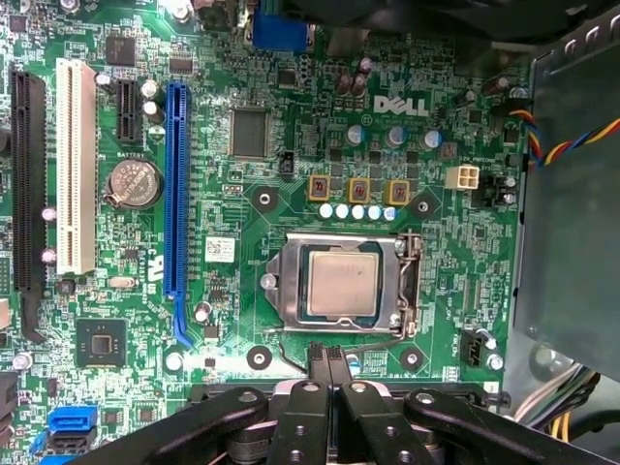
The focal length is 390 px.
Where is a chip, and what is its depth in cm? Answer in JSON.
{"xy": [119, 47], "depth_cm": 16.4}
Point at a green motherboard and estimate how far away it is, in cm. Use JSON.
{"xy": [325, 167], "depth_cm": 17.8}
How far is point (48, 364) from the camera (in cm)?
17.3
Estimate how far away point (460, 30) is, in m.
0.129
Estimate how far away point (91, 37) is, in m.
0.164
